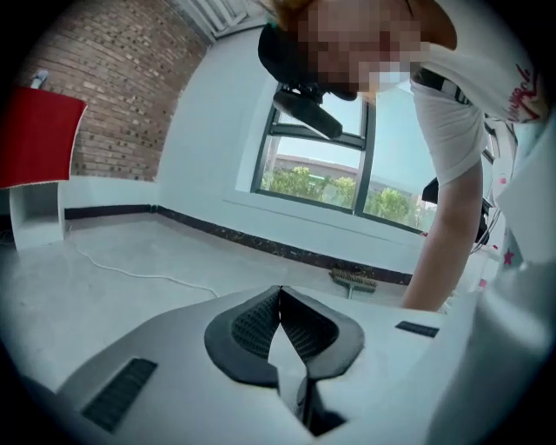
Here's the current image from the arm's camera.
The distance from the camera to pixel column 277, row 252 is 34 inches.
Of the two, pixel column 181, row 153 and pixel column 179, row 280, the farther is pixel column 181, row 153.
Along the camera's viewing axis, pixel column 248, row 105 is 33 inches out.
